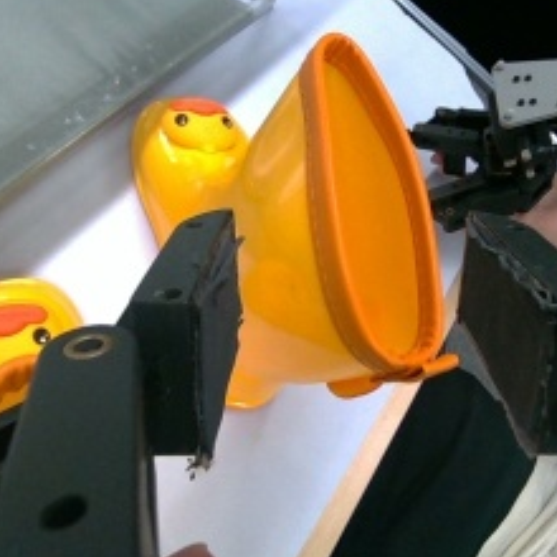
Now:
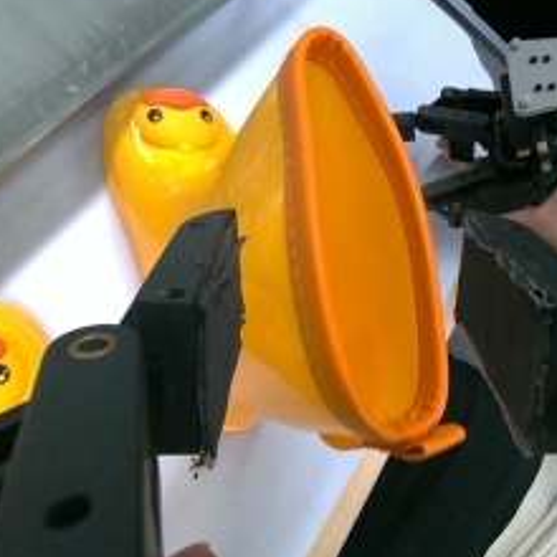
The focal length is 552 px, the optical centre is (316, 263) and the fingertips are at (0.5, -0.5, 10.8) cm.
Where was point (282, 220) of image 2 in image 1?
[303, 201]
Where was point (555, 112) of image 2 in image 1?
[537, 124]
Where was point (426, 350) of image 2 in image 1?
[424, 300]
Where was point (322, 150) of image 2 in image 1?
[335, 137]
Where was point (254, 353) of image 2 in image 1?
[274, 324]
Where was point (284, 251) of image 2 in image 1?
[307, 227]
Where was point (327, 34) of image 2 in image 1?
[341, 38]
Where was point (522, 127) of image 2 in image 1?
[508, 138]
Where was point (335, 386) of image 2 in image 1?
[355, 333]
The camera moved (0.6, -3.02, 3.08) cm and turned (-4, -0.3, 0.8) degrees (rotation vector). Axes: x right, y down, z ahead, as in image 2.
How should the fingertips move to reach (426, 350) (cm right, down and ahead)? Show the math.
Match in image 1: (424, 300)
Lens distortion: small
With the camera's turn undone = (424, 300) rotated by (4, 0.3, -0.8) degrees = (427, 260)
Parallax in y = 260 - 350 = -90 px
Pixels from centre = 260 - 263 = -3 px
Depth = (focal length * move down - pixels from centre * move ahead) / parallax = (552 * (-3.02) - (-3) * 3.08) / (-90) = (-1667.04 - (-9.24)) / (-90) = -1657.8 / (-90) = 18.4 cm
Right of the camera = (x - centre x) * depth / focal length = (426 - 316) * 18.4 / 552 = 3.7 cm
Down from the camera = (y - centre y) * depth / focal length = (350 - 263) * 18.4 / 552 = 2.9 cm
Offset = (right, down, depth) - fingertips = (3.7, 2.9, 18.4) - (0.5, -0.5, 10.8) = (3.2, 3.4, 7.6) cm
Between the fingers? no
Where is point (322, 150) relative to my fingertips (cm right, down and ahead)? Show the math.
Match in image 1: (335, 137)
Lens distortion: small
With the camera's turn undone = (335, 137) rotated by (4, 0.3, -0.8) degrees = (336, 95)
Parallax in y = 95 - 150 = -55 px
Pixels from centre = 95 - 263 = -168 px
Depth = (focal length * move down - pixels from centre * move ahead) / parallax = (552 * (-3.02) - (-168) * 3.08) / (-55) = (-1667.04 - (-517.44)) / (-55) = -1149.6 / (-55) = 20.9 cm
Right of the camera = (x - centre x) * depth / focal length = (322 - 316) * 20.9 / 552 = 0.2 cm
Down from the camera = (y - centre y) * depth / focal length = (150 - 263) * 20.9 / 552 = -4.3 cm
Offset = (right, down, depth) - fingertips = (0.2, -4.3, 20.9) - (0.5, -0.5, 10.8) = (-0.3, -3.8, 10.1) cm
Between the fingers? no
